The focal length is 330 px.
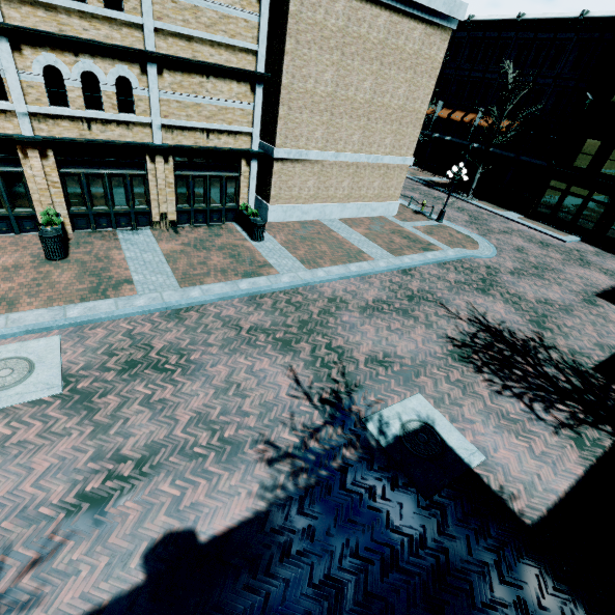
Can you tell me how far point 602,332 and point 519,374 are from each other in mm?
6245

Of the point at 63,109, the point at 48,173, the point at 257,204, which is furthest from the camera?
the point at 257,204

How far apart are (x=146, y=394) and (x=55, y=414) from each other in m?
1.70

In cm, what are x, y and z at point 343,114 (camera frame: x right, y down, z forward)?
(175, -932, 1609)

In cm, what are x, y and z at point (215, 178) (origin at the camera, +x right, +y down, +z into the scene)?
(-414, -575, 1481)

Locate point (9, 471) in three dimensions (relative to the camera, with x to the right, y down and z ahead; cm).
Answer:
(-519, 286, 572)

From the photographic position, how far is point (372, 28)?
1456 cm

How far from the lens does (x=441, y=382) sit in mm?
9446

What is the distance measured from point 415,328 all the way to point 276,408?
6.03 m

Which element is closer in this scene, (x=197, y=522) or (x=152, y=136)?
(x=197, y=522)

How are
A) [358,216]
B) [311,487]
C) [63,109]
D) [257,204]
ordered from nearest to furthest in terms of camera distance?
1. [311,487]
2. [63,109]
3. [257,204]
4. [358,216]

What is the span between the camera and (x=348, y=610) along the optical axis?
4.97 metres

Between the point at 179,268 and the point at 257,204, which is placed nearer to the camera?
the point at 179,268

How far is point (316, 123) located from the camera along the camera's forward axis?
15.6 meters

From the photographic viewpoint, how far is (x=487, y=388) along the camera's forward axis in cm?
955

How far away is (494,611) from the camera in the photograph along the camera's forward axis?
5.26 metres

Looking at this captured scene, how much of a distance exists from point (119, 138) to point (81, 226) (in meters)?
3.77

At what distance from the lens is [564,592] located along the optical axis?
18.5 ft

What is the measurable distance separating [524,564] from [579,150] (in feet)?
93.5

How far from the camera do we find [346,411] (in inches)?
316

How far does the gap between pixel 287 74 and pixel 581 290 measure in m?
17.2

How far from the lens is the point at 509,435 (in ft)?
27.1
